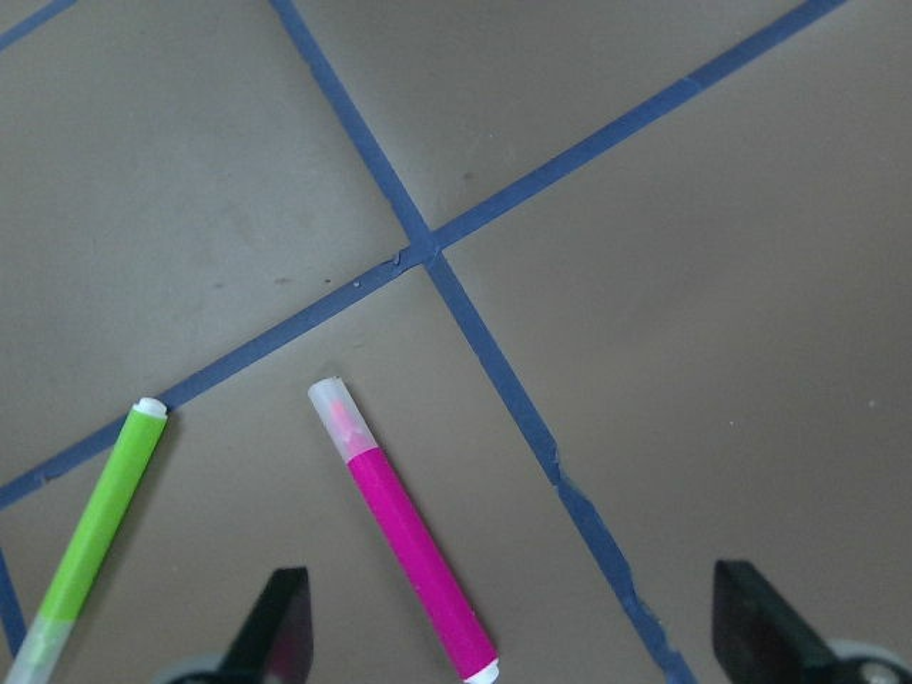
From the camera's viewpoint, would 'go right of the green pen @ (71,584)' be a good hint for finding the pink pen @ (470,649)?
yes
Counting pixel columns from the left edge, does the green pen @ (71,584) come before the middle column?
yes
